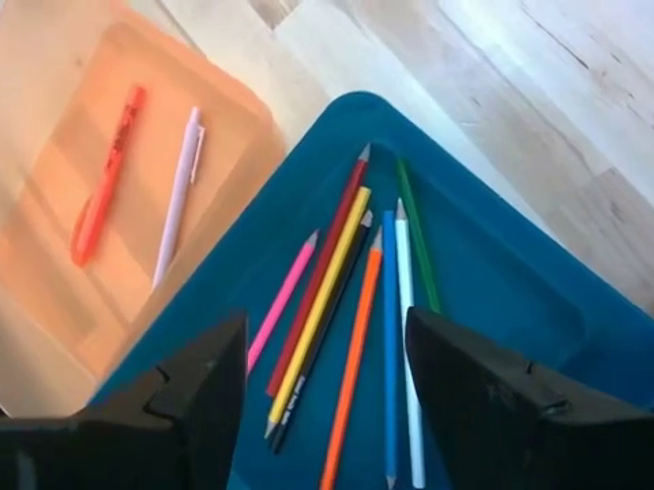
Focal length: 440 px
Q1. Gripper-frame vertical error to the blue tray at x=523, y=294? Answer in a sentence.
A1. The up/down move of the end effector in its own frame that lines it up with the blue tray at x=523, y=294 is 56 mm down.

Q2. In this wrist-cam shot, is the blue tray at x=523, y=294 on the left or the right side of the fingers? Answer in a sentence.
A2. That's right.

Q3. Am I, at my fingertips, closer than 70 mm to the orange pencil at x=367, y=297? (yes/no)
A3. no

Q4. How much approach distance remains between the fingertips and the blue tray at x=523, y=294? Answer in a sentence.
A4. It's 127 mm.

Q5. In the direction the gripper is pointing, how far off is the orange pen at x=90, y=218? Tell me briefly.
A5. 219 mm along the approach axis.

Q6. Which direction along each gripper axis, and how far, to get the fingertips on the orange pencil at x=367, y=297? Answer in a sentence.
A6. It's 40 mm right, 66 mm down and 143 mm forward in the gripper's frame.

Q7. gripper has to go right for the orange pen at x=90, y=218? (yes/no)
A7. no

